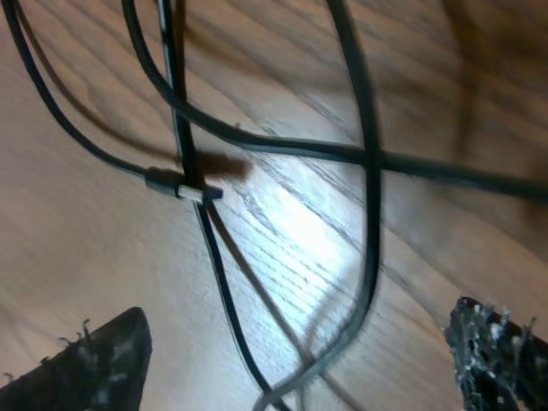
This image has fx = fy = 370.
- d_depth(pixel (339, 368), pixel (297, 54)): 4.0 cm
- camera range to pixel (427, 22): 10.3 cm
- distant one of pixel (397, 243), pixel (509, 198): pixel (397, 243)
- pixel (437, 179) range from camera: 11.7 cm
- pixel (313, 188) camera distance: 13.8 cm
